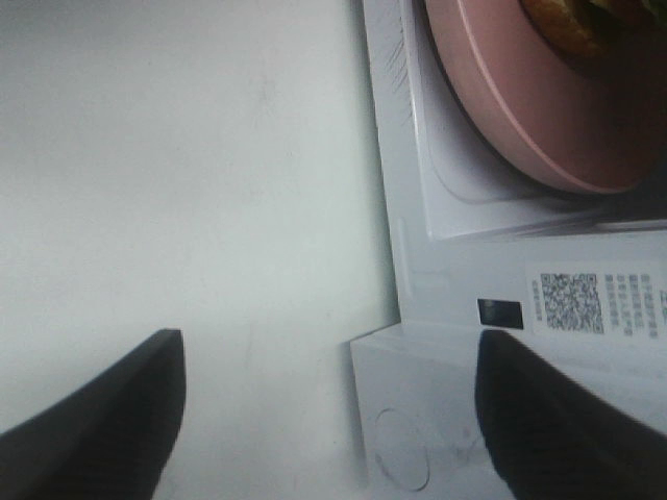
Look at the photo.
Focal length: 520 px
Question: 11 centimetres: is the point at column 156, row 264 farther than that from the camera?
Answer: yes

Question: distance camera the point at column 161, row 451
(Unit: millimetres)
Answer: 103 millimetres

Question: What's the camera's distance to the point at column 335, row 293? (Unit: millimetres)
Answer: 275 millimetres

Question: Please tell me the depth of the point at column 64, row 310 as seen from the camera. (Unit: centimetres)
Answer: 20.3 centimetres

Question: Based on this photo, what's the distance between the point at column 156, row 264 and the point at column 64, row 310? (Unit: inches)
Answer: 1.5 inches

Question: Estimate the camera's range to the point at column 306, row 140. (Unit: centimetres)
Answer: 27.2 centimetres

